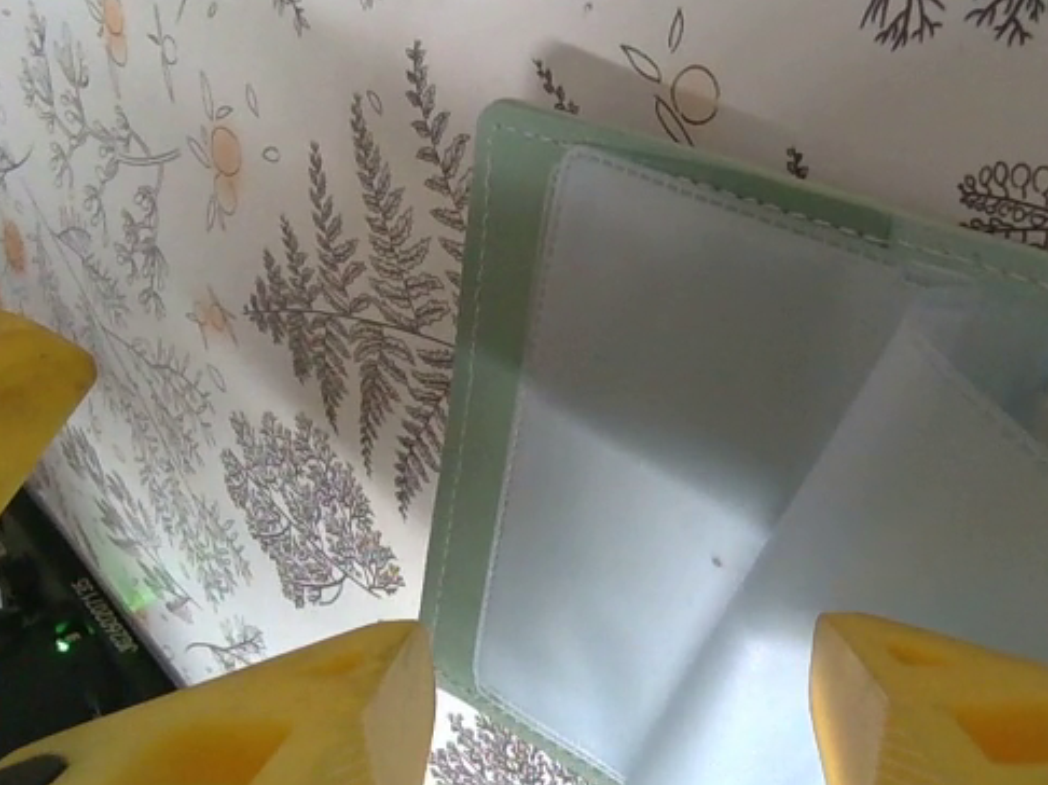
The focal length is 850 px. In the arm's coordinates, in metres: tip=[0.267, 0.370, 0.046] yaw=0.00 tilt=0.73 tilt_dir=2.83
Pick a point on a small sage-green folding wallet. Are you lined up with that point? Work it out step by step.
Small sage-green folding wallet: pixel (757, 400)
Going straight down, the gripper lands at: (760, 554)
Offset right in the picture: about -0.001 m
Offset up in the picture: about 0.023 m
Picture right, in the arm's axes = (cos(yaw), sin(yaw)) = (cos(0.00), sin(0.00)) = (1.000, 0.000)
Picture up, in the arm's axes = (-sin(yaw), cos(yaw)) = (0.000, 1.000)
Move = offset right * picture right + offset up * picture up = -0.001 * (1.000, 0.000) + 0.023 * (0.000, 1.000) = (-0.001, 0.023) m
New position = tip + move = (0.267, 0.370) + (-0.001, 0.023) = (0.266, 0.393) m
Distance to move = sqrt((-0.001)^2 + 0.023^2) = 0.023 m
Lined up (within 0.02 m)? 0.023 >= 0.02, so no
